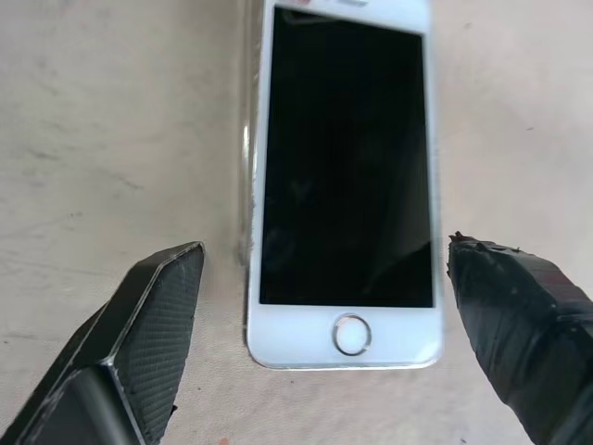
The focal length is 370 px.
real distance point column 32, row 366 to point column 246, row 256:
60 mm
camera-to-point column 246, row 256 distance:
101 mm
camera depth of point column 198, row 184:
108 mm
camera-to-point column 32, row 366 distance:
91 mm
